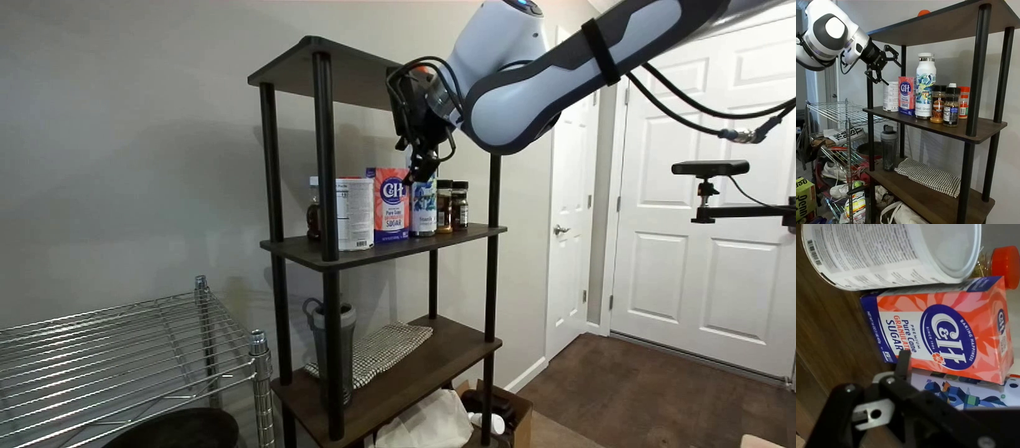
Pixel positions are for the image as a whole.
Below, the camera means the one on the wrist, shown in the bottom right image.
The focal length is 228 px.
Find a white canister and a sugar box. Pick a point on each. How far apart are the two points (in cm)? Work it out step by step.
White canister: pixel (877, 252), depth ≈ 17.5 cm
Sugar box: pixel (945, 333), depth ≈ 22.6 cm
Difference in the image plane ≈ 8.2 cm
Depth difference = 22.6 − 17.5 = 5.1 cm
Distance = √(difference in the image plane² + depth difference²) = √(8.2² + 5.1²) = 9.7 cm
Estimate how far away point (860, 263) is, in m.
0.194
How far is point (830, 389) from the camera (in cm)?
25.8
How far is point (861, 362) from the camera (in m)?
0.290
